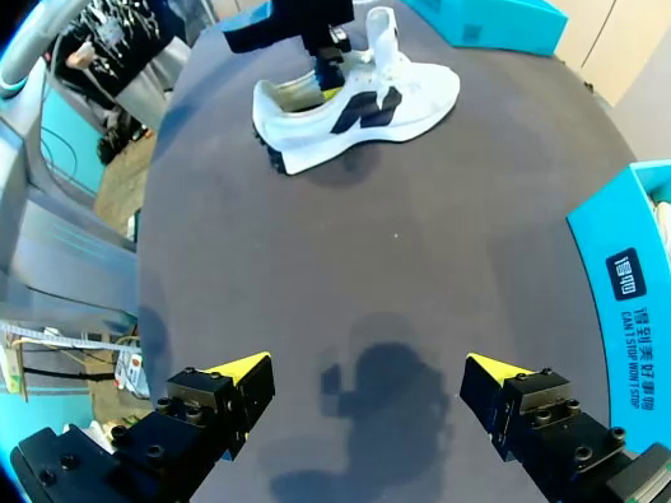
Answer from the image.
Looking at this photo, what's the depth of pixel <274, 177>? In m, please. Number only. 0.350
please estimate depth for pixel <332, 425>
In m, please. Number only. 0.247
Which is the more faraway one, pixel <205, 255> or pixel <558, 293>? pixel <205, 255>
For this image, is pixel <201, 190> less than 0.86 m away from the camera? Yes.
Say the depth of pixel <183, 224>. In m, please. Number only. 0.357
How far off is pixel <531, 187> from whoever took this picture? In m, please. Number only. 0.284
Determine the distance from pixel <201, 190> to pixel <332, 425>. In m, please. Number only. 0.366
